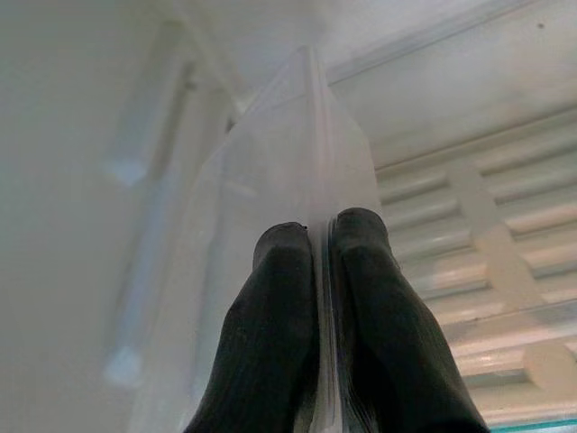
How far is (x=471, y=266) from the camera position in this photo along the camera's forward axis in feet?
0.932

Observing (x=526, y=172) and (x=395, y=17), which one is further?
(x=526, y=172)

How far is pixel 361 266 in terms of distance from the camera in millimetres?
68

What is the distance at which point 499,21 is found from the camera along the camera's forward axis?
0.249 meters

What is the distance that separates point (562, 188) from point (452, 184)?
81 millimetres

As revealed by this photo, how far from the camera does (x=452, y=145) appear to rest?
320 millimetres

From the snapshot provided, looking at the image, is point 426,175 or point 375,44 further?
point 426,175

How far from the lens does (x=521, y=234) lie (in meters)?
0.283

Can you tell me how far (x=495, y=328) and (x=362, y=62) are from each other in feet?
0.704

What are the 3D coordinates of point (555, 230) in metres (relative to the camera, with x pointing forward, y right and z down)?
(0.275, 0.202, 0.014)

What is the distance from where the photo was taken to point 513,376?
0.778 ft

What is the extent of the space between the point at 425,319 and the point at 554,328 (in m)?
0.246

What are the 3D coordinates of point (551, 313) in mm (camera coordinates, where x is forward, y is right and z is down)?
(248, 178, 69)

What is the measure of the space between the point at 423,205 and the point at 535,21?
0.155 meters

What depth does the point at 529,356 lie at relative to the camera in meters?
0.239

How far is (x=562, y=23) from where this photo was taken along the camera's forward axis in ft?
0.819

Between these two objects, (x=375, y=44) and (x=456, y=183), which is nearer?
(x=375, y=44)

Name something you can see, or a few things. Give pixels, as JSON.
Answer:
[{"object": "thin clear plastic bag", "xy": [270, 179]}]
